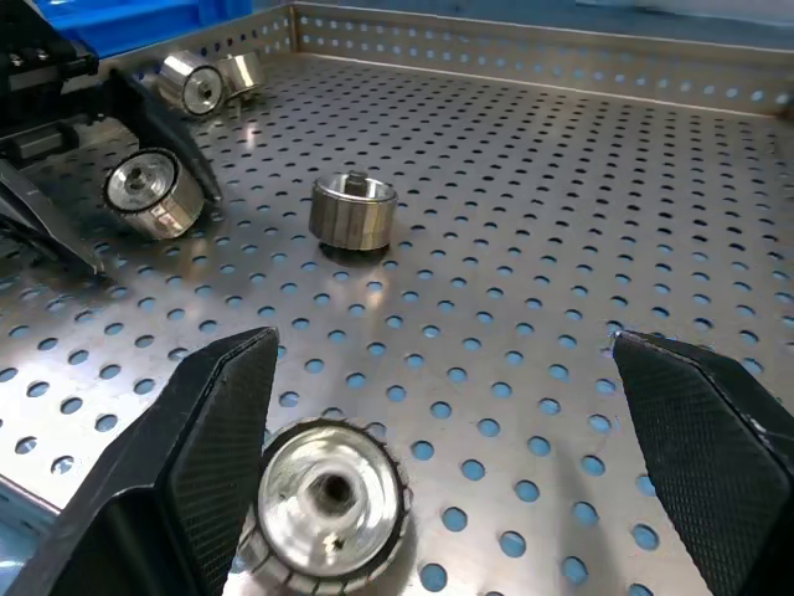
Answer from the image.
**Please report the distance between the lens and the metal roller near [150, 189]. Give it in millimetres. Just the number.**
248

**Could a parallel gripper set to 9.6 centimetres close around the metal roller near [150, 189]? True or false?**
True.

